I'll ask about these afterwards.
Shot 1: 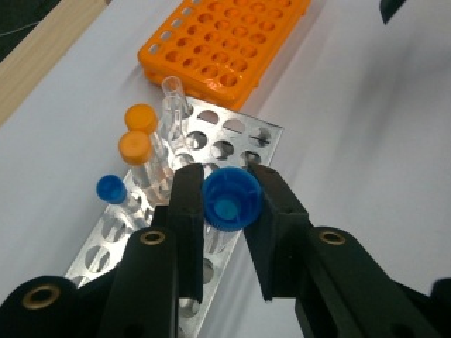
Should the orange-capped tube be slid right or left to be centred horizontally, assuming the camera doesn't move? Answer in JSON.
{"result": "right"}
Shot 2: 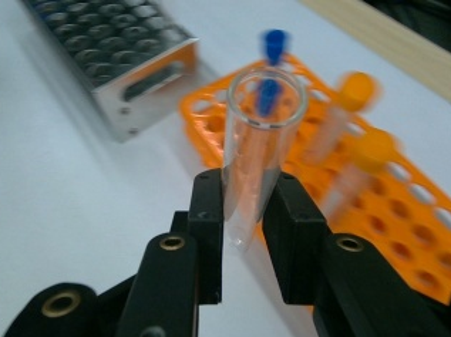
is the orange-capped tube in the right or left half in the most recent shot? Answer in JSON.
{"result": "right"}
